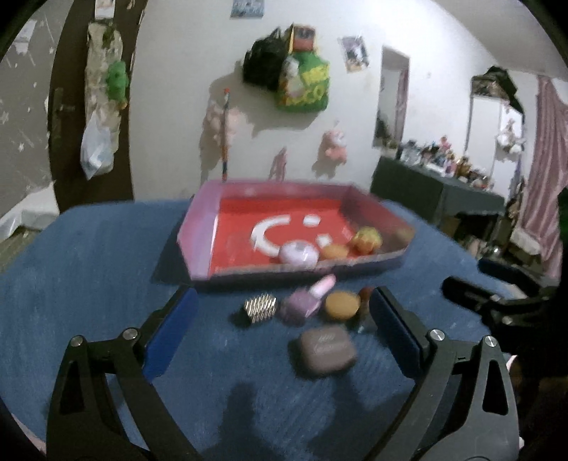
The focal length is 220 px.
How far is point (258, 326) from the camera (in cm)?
20.2
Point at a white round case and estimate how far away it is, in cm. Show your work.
Pixel: (298, 254)
Edges: (279, 251), (319, 255)
Size in pixels = sqrt((319 - 279)**2 + (255 - 251)**2) = 40 px
Physical size ~ 5.4 cm
Depth = focal length * physical size / size in pixels = 220 * 5.4 / 40 = 29.7 cm
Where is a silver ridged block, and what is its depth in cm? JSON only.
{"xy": [260, 307], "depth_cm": 19.8}
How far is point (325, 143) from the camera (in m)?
1.429
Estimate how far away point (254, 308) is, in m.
0.197
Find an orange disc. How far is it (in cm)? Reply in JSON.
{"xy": [334, 251], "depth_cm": 30.6}
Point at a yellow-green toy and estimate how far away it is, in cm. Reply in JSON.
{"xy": [366, 239], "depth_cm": 31.6}
